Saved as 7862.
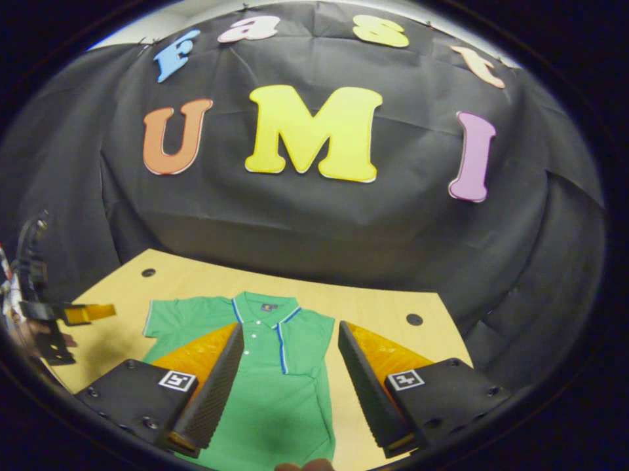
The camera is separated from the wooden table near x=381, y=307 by 55.2 cm.
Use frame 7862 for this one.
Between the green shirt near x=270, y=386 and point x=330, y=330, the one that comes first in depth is the green shirt near x=270, y=386.
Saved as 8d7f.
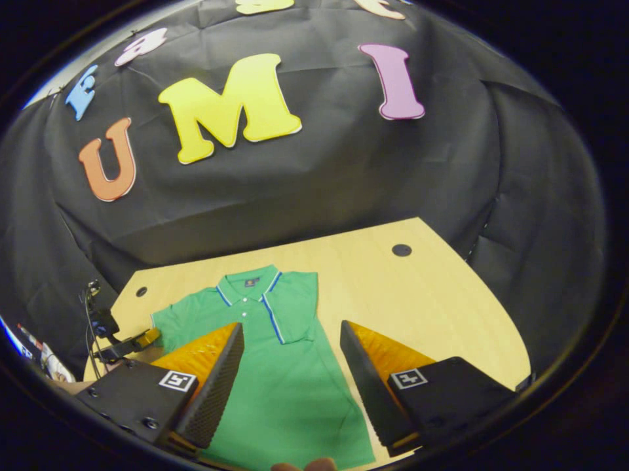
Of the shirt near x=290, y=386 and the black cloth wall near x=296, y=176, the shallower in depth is the shirt.
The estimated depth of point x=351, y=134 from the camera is 49.1 cm.
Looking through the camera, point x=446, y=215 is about 66.6 cm away.
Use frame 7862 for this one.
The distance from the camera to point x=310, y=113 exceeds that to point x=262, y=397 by 21.3 cm.
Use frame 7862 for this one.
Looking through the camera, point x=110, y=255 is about 50.8 cm away.
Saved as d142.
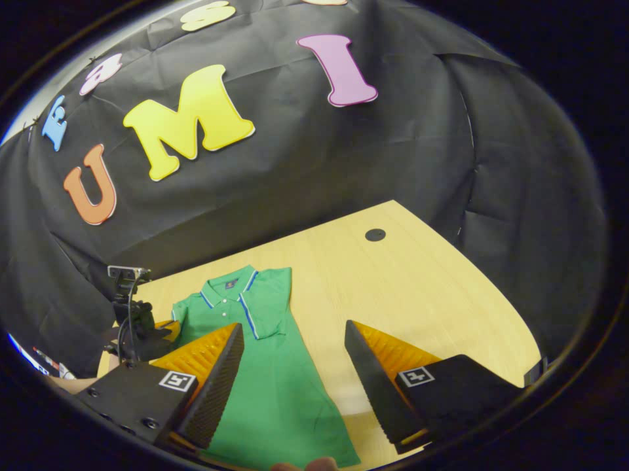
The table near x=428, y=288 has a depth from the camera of 35.9 cm.
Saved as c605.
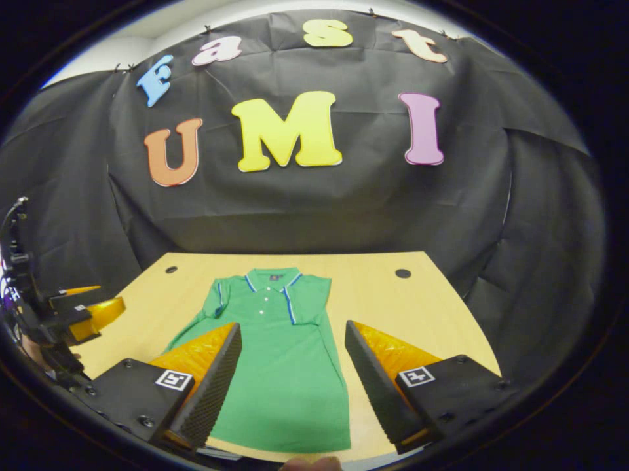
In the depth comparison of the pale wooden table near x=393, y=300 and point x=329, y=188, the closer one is the pale wooden table near x=393, y=300.
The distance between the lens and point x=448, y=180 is 64.6 cm.
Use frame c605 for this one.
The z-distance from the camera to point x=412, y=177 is 65.4 cm.
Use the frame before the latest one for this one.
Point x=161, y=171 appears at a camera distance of 46.5 cm.
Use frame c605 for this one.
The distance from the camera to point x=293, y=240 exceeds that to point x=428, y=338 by 39.4 cm.
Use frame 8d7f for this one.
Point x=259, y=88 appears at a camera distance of 39.7 cm.
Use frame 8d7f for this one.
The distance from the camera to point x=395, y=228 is 63.8 cm.
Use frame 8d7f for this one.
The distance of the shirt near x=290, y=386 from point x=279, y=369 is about 4.6 cm.
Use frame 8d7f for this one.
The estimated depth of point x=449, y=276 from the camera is 42.7 cm.
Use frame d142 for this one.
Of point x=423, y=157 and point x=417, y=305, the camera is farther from point x=423, y=157.
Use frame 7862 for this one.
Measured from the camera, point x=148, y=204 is 57.7 cm away.
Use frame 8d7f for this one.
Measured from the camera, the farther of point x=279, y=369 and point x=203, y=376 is point x=279, y=369.
